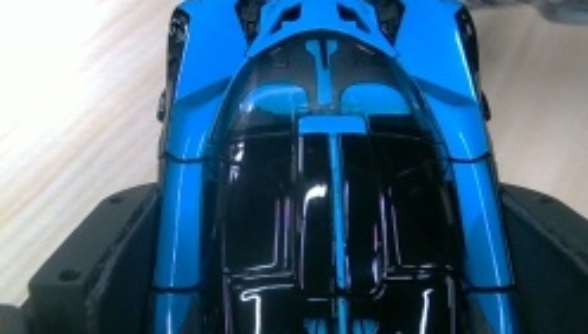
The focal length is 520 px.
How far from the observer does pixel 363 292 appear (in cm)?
7.4

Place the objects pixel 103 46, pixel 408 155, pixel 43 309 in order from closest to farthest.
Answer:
1. pixel 43 309
2. pixel 408 155
3. pixel 103 46

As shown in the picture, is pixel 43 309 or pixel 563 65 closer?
pixel 43 309

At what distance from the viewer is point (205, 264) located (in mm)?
80

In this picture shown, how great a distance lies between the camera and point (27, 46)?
21.7 cm

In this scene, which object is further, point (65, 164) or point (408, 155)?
point (65, 164)

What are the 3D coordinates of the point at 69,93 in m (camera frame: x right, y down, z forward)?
(-0.091, -0.030, 0.205)

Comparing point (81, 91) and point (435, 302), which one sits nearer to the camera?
point (435, 302)

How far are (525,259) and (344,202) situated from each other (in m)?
0.03

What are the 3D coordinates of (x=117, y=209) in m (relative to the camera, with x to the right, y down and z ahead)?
(-0.028, 0.007, 0.082)

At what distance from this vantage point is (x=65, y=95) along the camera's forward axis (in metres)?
0.20

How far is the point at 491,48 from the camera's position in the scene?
224 millimetres

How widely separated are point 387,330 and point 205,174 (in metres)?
0.04

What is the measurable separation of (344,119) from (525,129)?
14.1 cm

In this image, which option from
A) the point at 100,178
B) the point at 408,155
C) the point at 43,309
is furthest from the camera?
the point at 100,178

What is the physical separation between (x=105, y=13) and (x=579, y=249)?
21.6cm

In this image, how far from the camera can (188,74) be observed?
3.77 inches

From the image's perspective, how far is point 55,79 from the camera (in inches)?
8.20

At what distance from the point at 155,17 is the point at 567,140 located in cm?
17.8

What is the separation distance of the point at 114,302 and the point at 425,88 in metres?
0.07

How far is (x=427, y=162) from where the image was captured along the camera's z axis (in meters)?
0.09

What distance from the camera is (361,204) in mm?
80

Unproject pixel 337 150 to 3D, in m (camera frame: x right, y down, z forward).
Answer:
(0.007, -0.003, 0.084)
